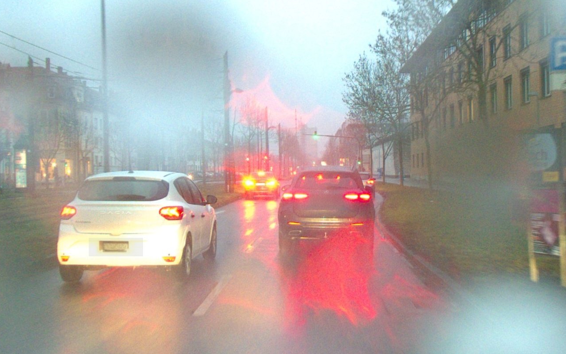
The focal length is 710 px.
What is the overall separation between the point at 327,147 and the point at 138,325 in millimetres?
5187

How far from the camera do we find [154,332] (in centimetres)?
893

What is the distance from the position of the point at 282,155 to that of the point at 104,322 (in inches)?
197

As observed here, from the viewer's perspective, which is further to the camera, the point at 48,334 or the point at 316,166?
the point at 316,166

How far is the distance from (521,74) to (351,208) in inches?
190

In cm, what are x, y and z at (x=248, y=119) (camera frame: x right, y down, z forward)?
(-307, -488, 6374)

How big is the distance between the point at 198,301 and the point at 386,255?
15.4 feet

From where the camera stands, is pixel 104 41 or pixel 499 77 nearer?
pixel 499 77

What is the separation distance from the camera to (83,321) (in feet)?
29.0

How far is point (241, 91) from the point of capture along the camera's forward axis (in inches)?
1737

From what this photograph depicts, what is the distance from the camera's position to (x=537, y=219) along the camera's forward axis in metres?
8.81

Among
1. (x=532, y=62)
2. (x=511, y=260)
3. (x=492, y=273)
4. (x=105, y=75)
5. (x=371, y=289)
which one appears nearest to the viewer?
(x=532, y=62)

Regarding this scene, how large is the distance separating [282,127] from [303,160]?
0.67m

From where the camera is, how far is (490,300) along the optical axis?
805 cm

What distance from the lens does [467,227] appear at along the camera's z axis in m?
16.8

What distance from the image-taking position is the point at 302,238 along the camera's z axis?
1289 centimetres

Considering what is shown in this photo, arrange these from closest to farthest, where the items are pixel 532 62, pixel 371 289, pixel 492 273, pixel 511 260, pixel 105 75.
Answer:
pixel 532 62 < pixel 492 273 < pixel 511 260 < pixel 371 289 < pixel 105 75

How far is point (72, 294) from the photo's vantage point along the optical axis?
8.94 m

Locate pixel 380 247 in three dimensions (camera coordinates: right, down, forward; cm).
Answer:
(175, 121, 1277)

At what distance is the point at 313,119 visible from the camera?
42.6ft

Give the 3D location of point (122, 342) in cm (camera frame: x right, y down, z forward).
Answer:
(-196, 192, 886)

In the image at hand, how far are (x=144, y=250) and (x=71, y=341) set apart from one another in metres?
1.36

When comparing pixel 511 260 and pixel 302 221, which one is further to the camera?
pixel 302 221
